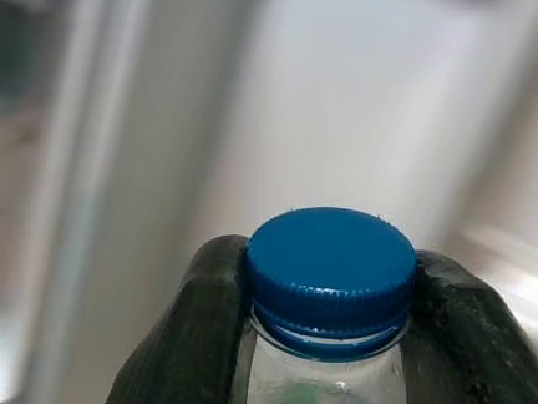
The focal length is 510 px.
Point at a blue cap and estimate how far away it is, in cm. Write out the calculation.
Position in the image: (330, 269)
Edges: (252, 283), (411, 283)
Apparent span = 411 - 252 = 159 px
True span ≈ 2.5 cm
Distance = focal length * true span / apparent span = 510 * 2.5 / 159 = 8.0 cm
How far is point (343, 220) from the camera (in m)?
0.094
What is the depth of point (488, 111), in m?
0.188
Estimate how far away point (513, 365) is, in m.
0.062
